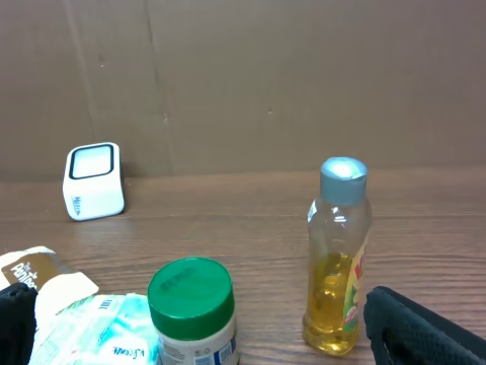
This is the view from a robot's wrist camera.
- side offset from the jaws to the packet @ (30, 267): Left: 20.3 cm.
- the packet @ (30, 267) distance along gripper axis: 22.3 cm.
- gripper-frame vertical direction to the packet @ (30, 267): Down.
